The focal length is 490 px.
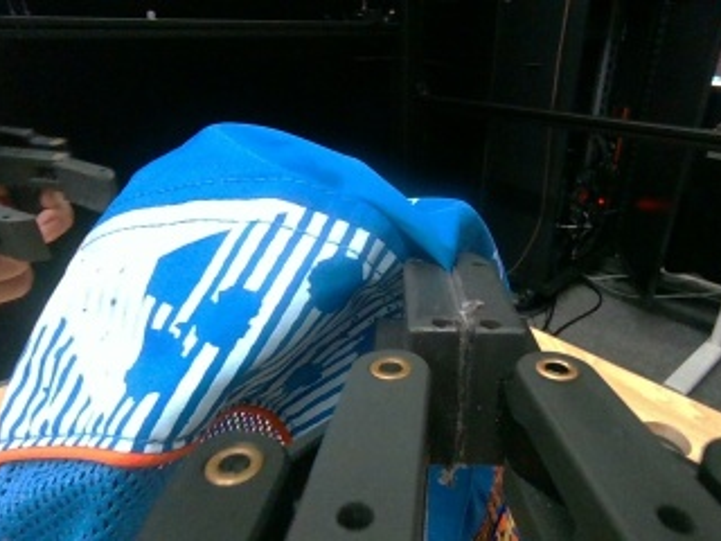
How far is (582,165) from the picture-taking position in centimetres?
198.3

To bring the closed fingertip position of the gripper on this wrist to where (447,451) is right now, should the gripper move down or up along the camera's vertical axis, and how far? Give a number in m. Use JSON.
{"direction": "down", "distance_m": 0.026}

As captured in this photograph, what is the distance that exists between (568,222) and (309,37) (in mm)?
1203

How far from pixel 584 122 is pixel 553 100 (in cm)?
25.2

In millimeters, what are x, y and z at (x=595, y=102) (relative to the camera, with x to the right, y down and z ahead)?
(975, -695, 1953)

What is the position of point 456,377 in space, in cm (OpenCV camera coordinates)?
(1.7, 1.9, 8.4)

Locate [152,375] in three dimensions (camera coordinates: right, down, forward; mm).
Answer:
(-37, 19, 91)

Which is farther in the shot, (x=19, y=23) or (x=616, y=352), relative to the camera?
(x=616, y=352)

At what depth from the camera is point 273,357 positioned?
9.8 centimetres

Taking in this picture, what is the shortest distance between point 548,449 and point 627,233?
213.9 centimetres

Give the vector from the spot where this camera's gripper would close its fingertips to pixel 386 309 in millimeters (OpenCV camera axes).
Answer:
(-10, 4, 14)

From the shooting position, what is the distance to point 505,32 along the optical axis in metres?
1.44

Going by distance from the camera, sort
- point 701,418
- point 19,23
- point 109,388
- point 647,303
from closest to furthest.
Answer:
point 109,388, point 701,418, point 19,23, point 647,303

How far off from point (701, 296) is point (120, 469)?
2.17 metres

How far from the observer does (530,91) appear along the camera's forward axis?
4.719 ft

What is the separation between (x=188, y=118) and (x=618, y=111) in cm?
165.7

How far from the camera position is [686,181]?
1.44 metres

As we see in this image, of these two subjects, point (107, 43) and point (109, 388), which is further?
point (107, 43)

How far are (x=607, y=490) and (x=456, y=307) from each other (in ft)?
0.15

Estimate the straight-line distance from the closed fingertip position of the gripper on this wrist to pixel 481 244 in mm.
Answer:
46

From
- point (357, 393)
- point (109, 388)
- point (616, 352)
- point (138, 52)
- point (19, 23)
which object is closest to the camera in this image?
point (357, 393)

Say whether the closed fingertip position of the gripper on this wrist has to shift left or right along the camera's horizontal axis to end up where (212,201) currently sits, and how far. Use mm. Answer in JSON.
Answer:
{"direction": "left", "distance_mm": 50}

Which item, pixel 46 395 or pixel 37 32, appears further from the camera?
pixel 37 32

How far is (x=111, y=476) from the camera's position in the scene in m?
0.09

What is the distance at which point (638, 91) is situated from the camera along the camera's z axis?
1.81m

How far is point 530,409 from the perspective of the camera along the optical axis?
0.07 metres

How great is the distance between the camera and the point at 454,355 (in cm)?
8.3
